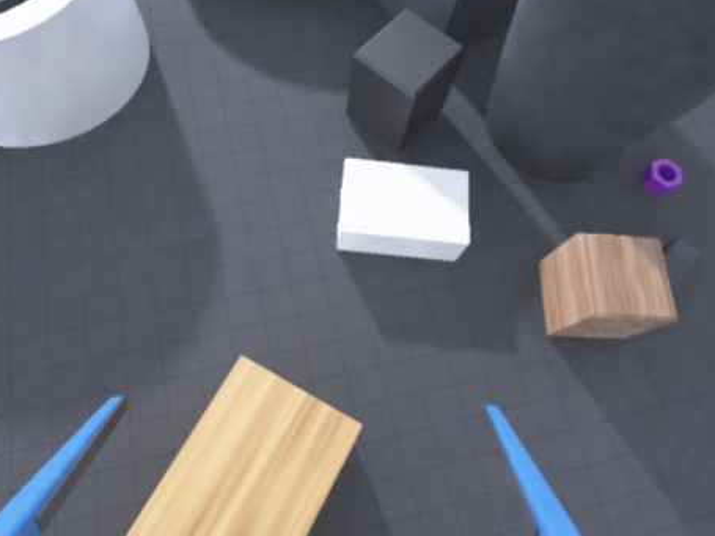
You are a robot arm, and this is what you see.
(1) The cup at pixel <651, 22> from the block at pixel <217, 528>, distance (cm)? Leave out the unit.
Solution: 16.3
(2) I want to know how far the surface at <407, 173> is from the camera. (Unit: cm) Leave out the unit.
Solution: 17.4
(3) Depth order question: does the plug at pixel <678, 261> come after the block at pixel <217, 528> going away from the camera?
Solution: yes
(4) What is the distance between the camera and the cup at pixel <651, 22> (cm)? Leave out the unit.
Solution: 12.0
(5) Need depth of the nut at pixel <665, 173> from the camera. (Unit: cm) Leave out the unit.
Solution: 20.5
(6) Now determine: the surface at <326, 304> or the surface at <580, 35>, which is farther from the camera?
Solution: surface at <326, 304>
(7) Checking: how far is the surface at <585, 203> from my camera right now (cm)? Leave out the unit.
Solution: 19.8
